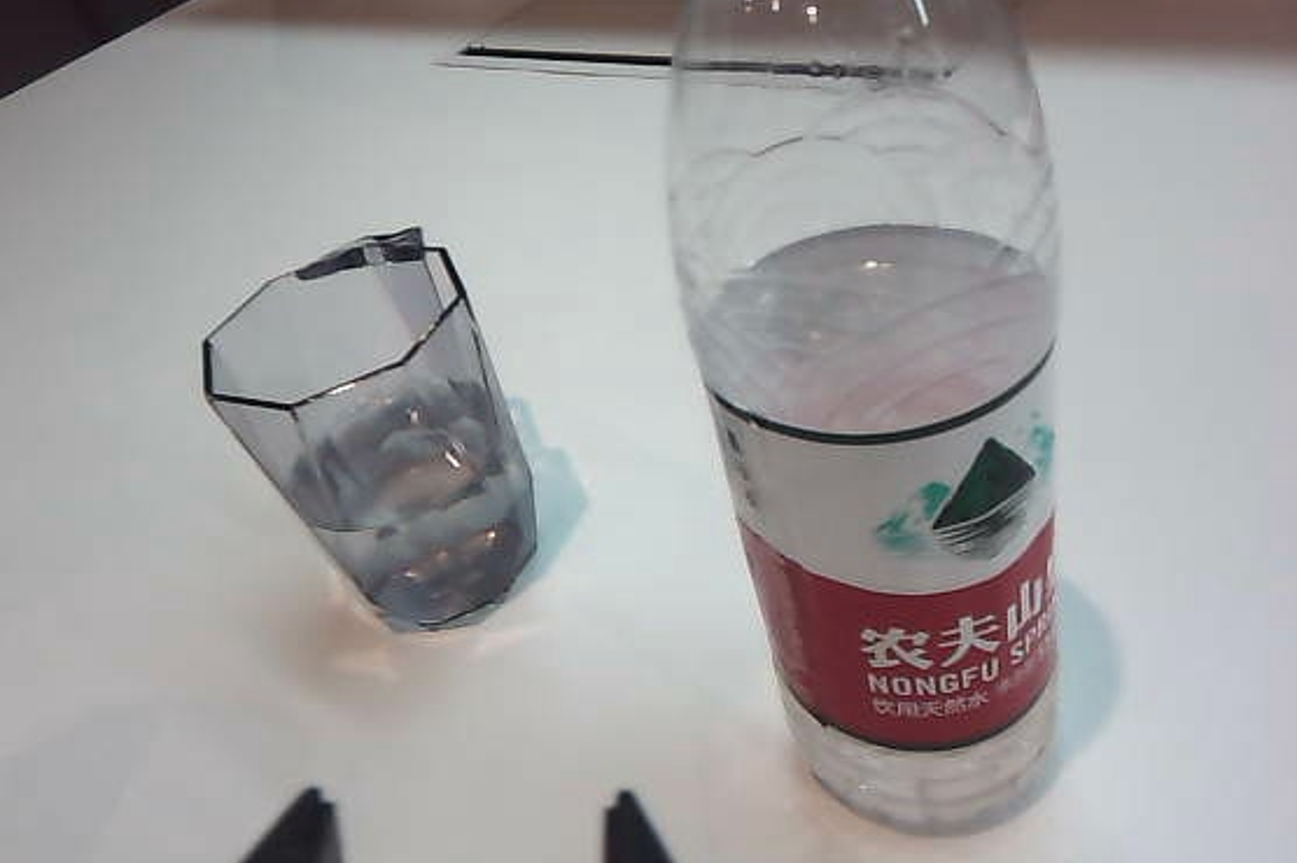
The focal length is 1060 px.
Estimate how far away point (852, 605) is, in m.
0.200
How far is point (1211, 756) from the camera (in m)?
0.246
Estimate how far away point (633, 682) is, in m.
0.306
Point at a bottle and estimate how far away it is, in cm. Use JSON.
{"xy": [864, 215], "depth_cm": 15.3}
